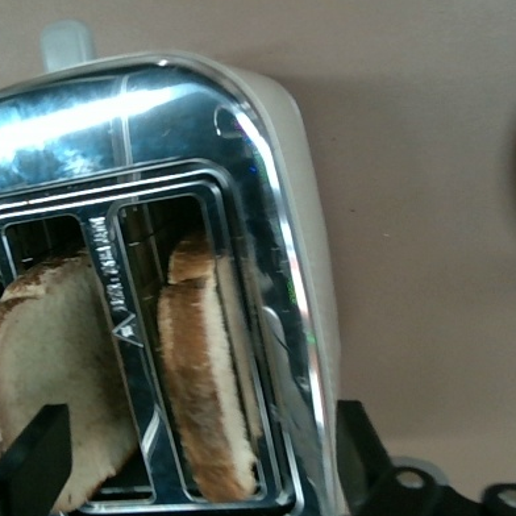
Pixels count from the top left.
Q1. Which direction, right or left, in the image should the bread at [199, 374] be carried to place it onto the toaster at [105, 157]?
A1. Left.

Q2. With x counting up from the image's left edge, would assigning the toaster at [105, 157]'s x to the bread at [199, 374] by mistake give an x that is too large or too small?
A2. Too small.

